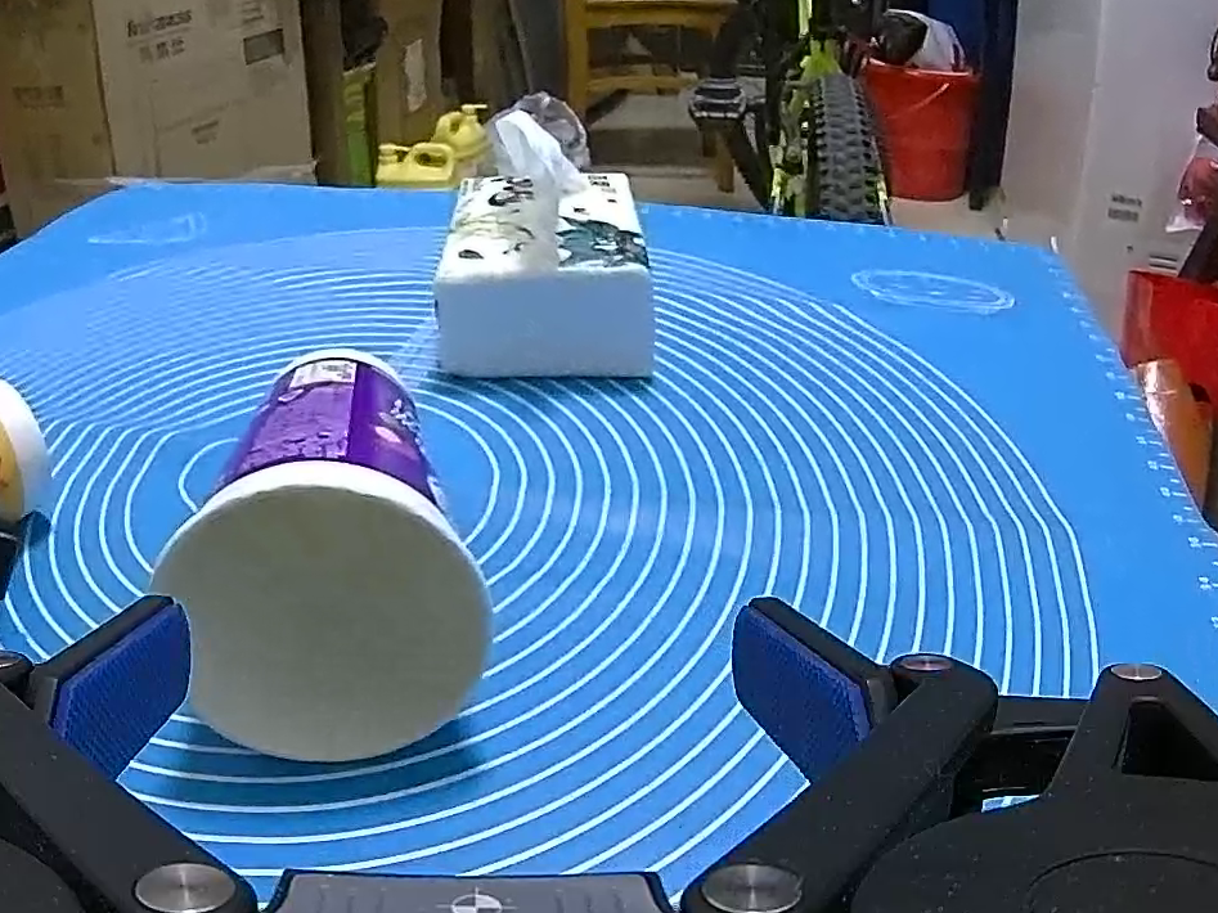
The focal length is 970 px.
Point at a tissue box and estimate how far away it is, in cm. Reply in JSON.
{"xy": [517, 313], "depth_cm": 38.9}
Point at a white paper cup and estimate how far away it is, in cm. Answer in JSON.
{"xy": [332, 597], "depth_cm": 21.2}
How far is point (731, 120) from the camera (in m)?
1.189
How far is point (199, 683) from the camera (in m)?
0.219
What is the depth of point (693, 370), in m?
0.403
